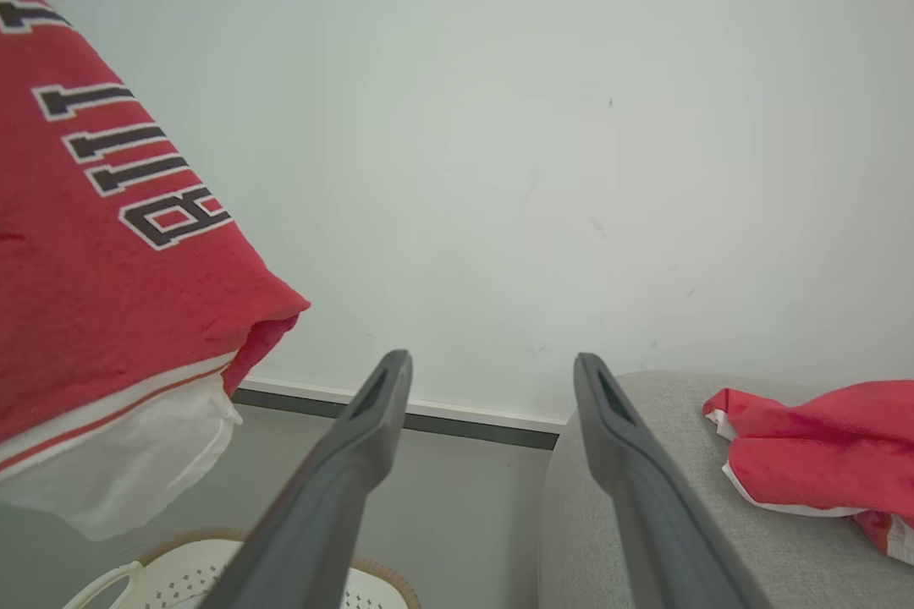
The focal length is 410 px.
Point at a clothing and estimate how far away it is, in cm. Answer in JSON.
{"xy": [883, 455], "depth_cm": 22.4}
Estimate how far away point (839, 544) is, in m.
0.247
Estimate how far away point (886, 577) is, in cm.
22.5
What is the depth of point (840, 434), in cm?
24.9
